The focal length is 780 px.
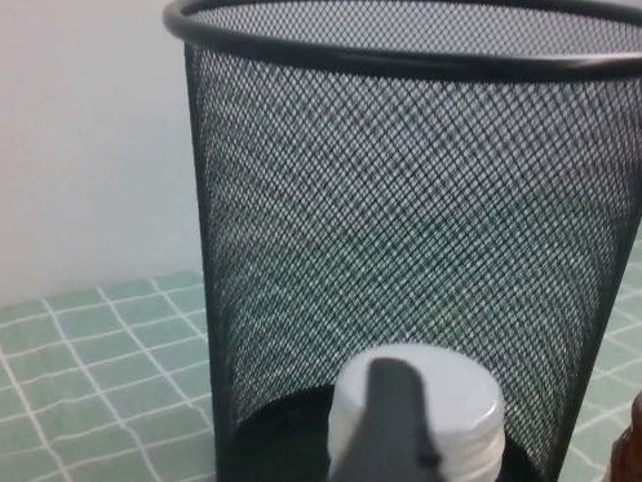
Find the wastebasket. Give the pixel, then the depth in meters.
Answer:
[433,190], 0.281 meters

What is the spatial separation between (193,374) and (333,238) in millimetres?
268

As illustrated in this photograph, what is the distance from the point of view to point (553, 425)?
36.6cm

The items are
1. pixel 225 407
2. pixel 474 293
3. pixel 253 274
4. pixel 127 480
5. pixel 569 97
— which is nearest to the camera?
pixel 569 97

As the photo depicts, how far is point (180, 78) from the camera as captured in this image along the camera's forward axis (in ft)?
2.06

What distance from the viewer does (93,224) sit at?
0.64 metres

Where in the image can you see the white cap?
(459, 408)

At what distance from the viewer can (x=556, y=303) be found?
32.0cm

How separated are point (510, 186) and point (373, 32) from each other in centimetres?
16.6

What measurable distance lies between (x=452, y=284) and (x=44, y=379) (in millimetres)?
335

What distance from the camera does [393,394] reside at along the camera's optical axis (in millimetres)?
98

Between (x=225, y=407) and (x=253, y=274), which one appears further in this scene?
(x=225, y=407)

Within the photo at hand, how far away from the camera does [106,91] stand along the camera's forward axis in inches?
23.57

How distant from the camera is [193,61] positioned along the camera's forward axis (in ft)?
1.04

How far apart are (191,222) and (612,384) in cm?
36.2

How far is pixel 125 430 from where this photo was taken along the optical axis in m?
0.48

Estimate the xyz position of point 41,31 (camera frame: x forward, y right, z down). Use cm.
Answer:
(55.8, -19.9, -15.0)

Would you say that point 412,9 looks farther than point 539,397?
Yes

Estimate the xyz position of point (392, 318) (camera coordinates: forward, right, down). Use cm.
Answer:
(31.2, 2.8, 3.1)
